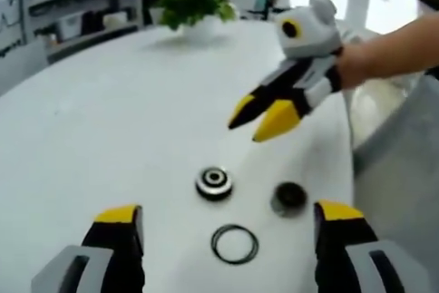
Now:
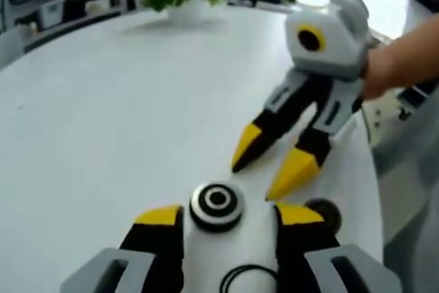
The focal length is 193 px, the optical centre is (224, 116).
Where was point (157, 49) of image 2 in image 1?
[174, 66]
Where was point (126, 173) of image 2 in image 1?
[150, 161]
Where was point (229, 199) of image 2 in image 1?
[223, 177]
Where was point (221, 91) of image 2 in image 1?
[226, 102]
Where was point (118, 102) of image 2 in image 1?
[143, 110]
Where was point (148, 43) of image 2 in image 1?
[165, 59]
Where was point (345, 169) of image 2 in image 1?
[322, 163]
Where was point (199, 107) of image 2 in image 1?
[207, 115]
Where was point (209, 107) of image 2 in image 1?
[215, 115]
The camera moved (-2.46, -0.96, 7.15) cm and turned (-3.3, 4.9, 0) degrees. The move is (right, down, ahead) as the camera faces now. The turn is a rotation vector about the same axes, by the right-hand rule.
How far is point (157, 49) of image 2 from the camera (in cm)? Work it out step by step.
Same point in image 1: (174, 66)
Lens distortion: too large to triangulate
Depth ≈ 44.5 cm
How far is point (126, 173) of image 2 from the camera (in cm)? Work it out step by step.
Same point in image 1: (150, 161)
Lens distortion: too large to triangulate
Depth ≈ 16.8 cm
